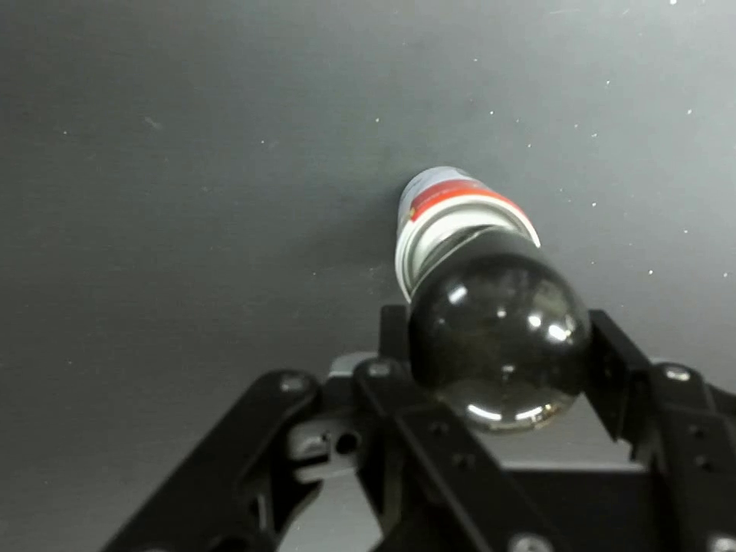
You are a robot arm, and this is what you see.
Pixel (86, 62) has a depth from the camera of 32.5 centimetres.
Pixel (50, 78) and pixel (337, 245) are 18.7 centimetres apart.
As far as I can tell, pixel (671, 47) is 30.5 centimetres from the camera.
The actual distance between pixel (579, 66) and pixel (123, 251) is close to 29.1 centimetres.
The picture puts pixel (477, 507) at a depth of 7.5 centimetres.
